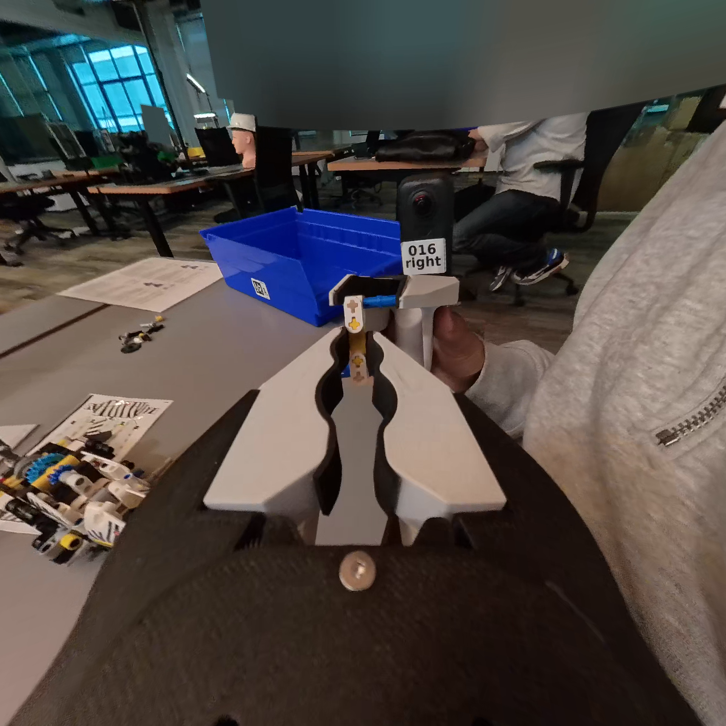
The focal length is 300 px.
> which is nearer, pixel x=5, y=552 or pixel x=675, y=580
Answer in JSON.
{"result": "pixel x=675, y=580"}
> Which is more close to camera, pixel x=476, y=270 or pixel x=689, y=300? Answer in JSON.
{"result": "pixel x=689, y=300"}
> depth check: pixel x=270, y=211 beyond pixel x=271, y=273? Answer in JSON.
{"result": true}
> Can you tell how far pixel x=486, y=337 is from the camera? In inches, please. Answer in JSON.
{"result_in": 64.7}
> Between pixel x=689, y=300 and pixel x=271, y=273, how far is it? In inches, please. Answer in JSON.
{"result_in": 16.8}
